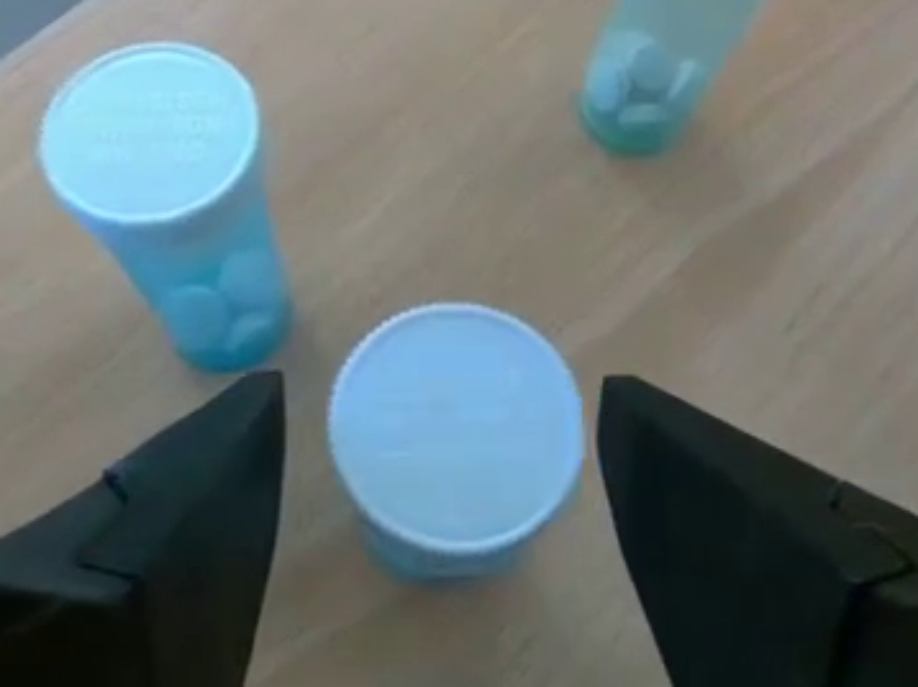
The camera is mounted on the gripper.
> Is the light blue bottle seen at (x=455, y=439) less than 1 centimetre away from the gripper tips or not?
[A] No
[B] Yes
A
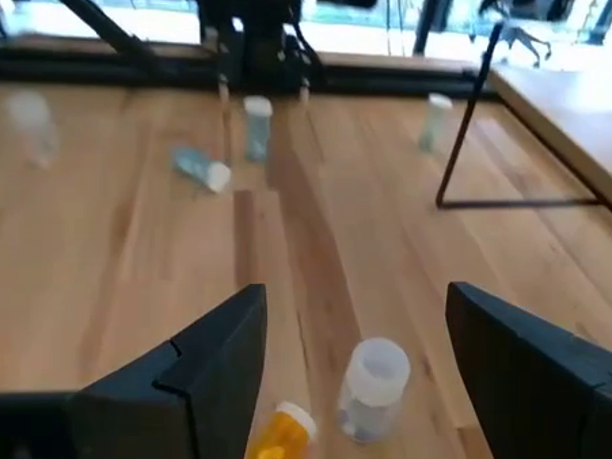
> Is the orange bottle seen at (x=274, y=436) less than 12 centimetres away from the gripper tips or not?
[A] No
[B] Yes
A
